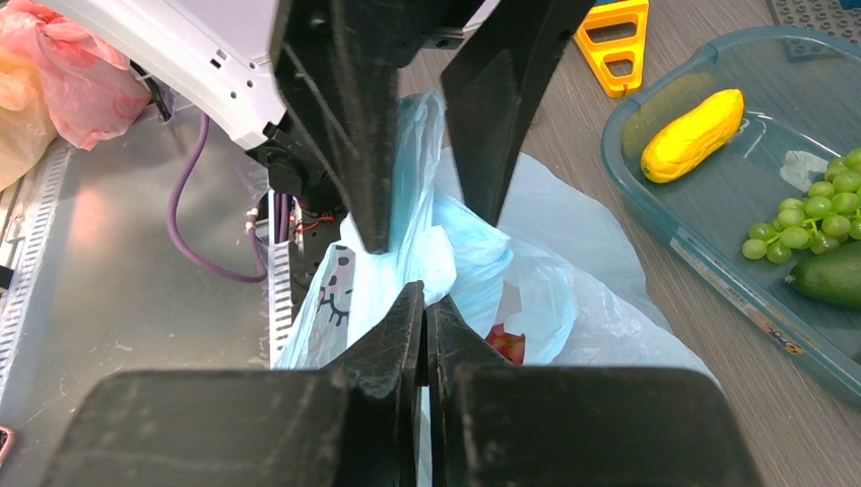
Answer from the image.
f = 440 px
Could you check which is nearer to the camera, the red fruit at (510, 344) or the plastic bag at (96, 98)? the red fruit
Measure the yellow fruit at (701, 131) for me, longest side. 4.6 inches
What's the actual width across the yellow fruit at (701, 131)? 1.8 inches
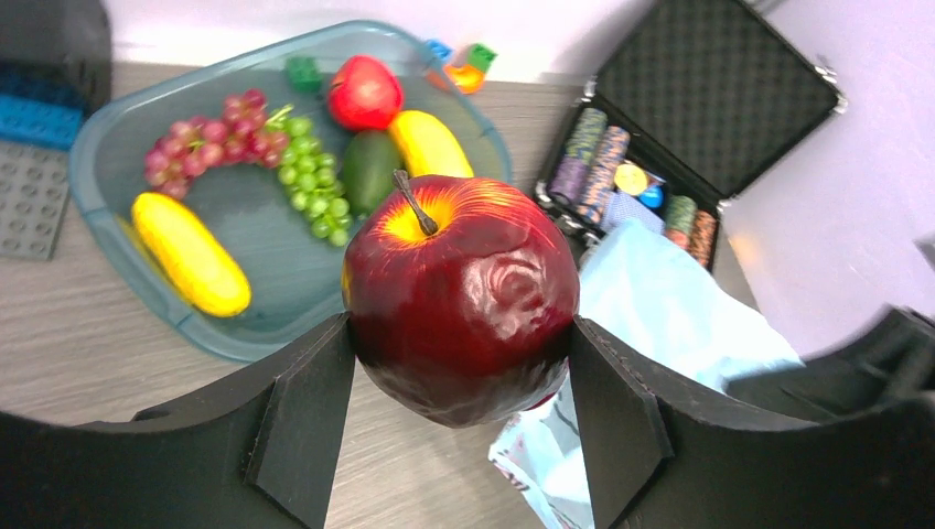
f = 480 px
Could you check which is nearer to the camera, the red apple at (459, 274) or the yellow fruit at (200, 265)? the red apple
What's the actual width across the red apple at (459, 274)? 2.6 inches
